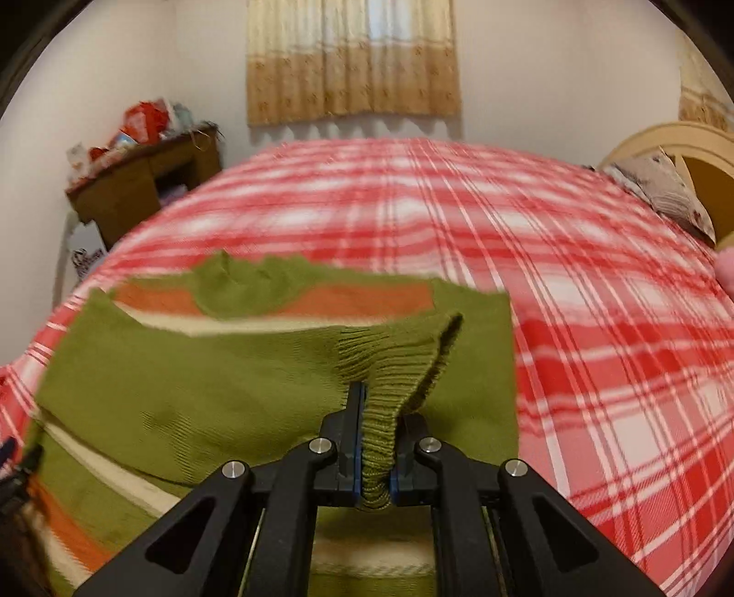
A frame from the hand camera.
<question>Which has the larger distance to the camera, the surface at 411,369 or the surface at 373,304?</question>
<answer>surface at 373,304</answer>
<question>How do the surface at 417,107 and the surface at 273,230 compare, which is closer to the camera?</question>
<answer>surface at 273,230</answer>
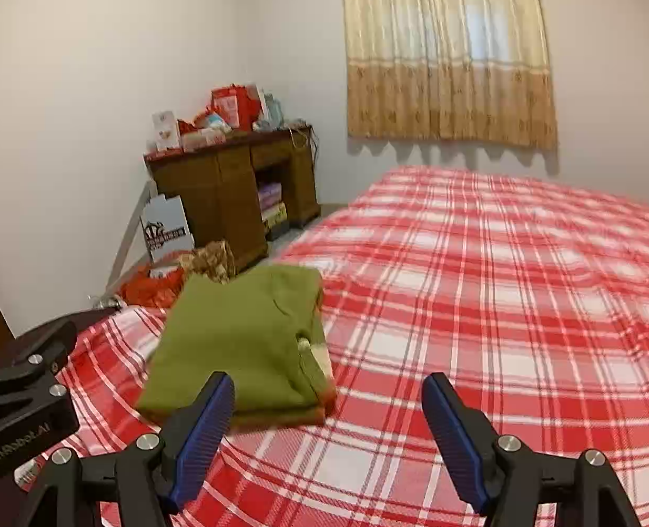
<question>Which has the larger distance to the camera, the surface at 160,175 or the surface at 541,302?</question>
<answer>surface at 160,175</answer>
<question>How do the surface at 320,204 and the surface at 115,66 compare, which is closer to the camera?</question>
<answer>surface at 115,66</answer>
